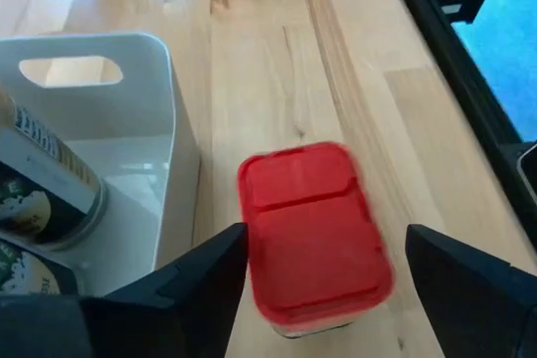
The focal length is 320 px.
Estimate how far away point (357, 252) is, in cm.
10.8
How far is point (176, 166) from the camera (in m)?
0.17
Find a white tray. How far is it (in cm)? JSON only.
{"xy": [118, 120], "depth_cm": 21.8}
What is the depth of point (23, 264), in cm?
13.4
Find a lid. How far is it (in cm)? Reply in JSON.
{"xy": [319, 264], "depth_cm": 10.6}
